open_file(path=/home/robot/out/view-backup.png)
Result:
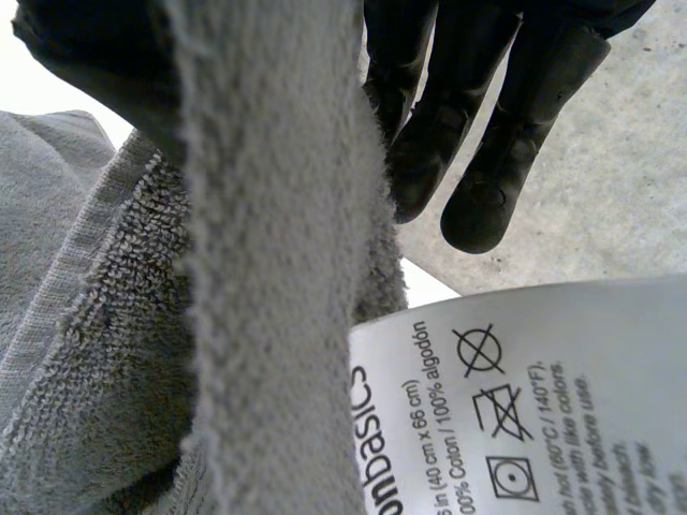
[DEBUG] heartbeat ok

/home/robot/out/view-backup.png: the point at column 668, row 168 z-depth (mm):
506
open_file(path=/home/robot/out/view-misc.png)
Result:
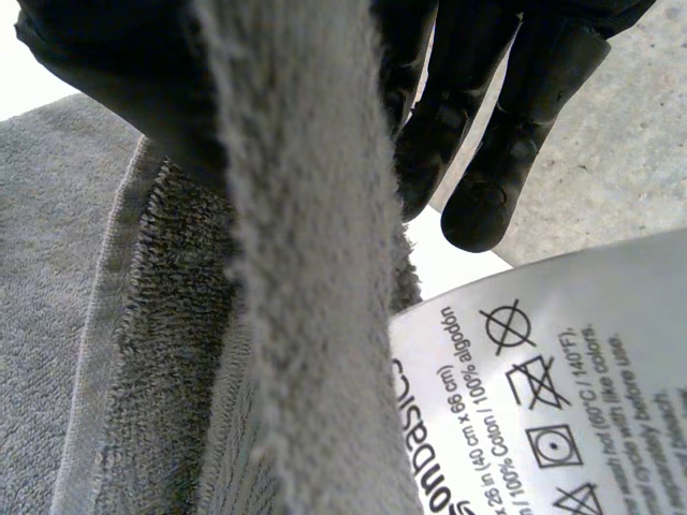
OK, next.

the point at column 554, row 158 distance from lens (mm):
576
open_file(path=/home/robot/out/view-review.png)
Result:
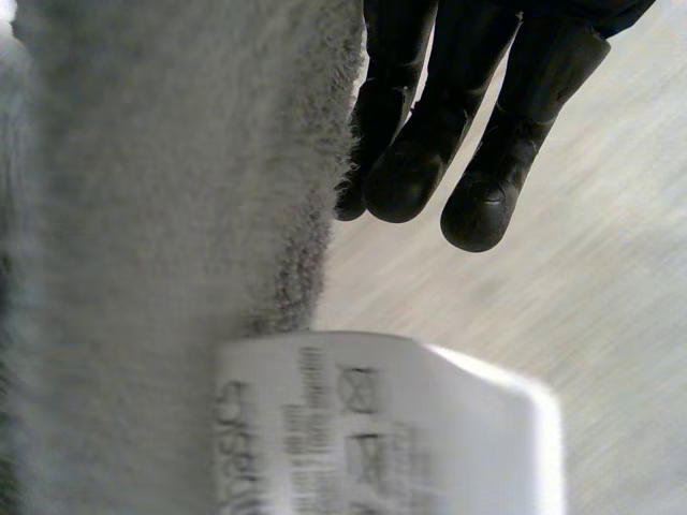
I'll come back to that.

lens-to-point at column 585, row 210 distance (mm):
526
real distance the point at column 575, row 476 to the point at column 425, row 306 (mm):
248
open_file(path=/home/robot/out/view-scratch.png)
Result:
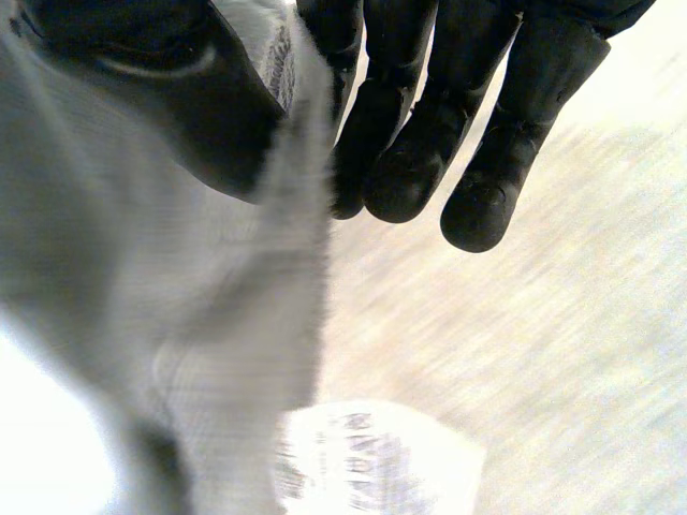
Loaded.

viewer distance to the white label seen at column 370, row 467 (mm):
555
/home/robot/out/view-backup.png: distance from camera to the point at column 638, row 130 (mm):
516
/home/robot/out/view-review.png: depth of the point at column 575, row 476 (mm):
461
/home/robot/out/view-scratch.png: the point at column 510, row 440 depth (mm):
512
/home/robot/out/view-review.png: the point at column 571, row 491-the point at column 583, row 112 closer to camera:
point at column 571, row 491
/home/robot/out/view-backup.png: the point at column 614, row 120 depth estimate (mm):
527
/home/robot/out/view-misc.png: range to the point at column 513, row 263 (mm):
631
